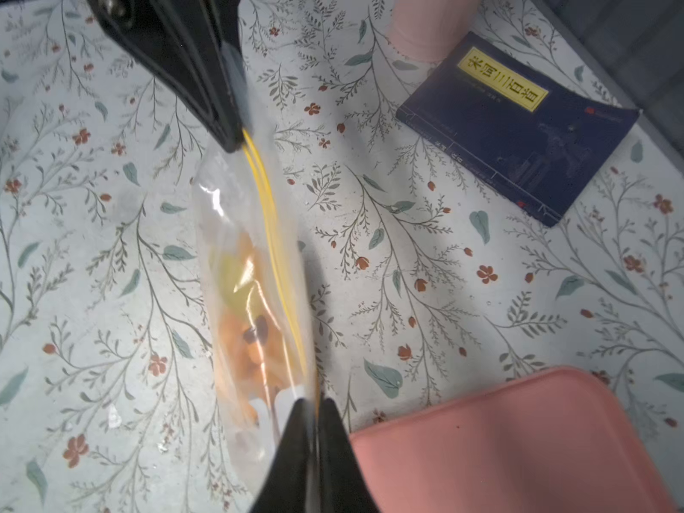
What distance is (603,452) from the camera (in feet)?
0.730

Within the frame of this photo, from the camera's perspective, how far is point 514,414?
225 millimetres

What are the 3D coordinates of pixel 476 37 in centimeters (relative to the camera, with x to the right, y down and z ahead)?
(14.7, -22.4, 32.6)

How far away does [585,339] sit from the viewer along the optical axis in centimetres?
24.9

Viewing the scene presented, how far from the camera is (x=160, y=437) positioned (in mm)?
201

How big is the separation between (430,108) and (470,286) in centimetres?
17.4

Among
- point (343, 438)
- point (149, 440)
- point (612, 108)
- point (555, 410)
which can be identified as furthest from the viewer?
point (612, 108)

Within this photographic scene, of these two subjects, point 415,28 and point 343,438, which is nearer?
point 343,438

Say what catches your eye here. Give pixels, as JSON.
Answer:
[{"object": "yellow seal strip", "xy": [271, 231]}]

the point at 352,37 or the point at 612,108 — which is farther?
the point at 352,37

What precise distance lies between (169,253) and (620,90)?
0.526 metres

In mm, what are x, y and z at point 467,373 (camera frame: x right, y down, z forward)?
(96, 84, 233)

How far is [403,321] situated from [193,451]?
0.595 ft

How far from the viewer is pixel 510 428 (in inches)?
8.72

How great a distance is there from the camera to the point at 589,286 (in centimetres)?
26.4

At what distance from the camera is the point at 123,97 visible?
0.296m

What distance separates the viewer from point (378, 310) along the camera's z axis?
24.3 cm

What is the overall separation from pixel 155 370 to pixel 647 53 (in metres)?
0.576
